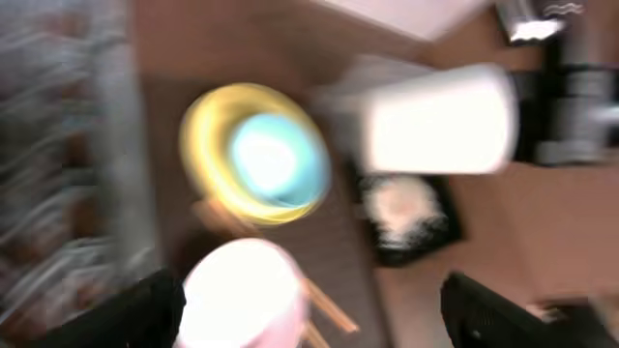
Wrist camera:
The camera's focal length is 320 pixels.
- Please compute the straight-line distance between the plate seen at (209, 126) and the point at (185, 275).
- The distance separating the plate seen at (209, 126) and the point at (185, 275) is roughly 0.168m.
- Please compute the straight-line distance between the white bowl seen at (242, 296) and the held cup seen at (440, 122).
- The distance separating the white bowl seen at (242, 296) and the held cup seen at (440, 122) is roughly 0.246m.
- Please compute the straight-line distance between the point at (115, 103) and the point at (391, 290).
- The distance separating the point at (115, 103) and the point at (391, 290) is roughly 0.427m.
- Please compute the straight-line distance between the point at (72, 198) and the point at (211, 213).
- The distance separating the point at (72, 198) and the point at (211, 213) is roughly 0.122m.
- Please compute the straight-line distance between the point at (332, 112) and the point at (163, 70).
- The distance separating the point at (332, 112) and the point at (163, 70) is roughly 0.266m.
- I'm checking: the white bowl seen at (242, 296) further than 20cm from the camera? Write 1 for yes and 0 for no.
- 1
